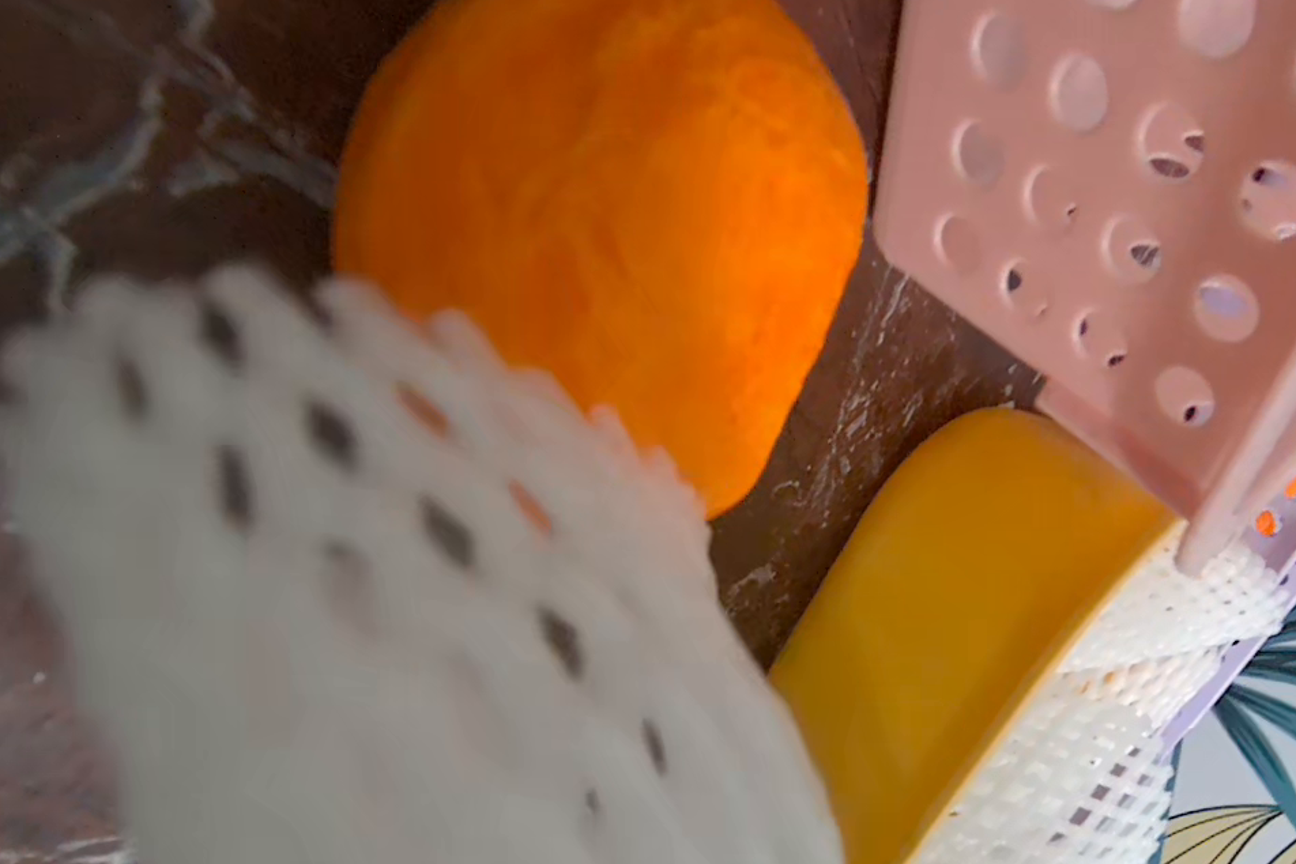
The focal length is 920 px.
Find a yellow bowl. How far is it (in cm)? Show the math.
Position in the image: (1002, 534)
Edge pixels: (833, 568), (1014, 718)
Apparent size = √((1014 − 833)² + (718 − 568)²) = 235 px
Physical size ≈ 6.0 cm
Distance from the camera = focal length × physical size ÷ apparent size = 920 × 6.0 ÷ 235 = 23.5 cm
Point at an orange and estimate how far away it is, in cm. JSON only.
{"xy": [603, 181], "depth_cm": 8.1}
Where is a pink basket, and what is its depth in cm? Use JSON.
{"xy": [1257, 97], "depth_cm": 10.6}
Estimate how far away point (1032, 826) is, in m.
0.253
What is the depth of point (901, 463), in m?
0.245
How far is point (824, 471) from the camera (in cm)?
22.5
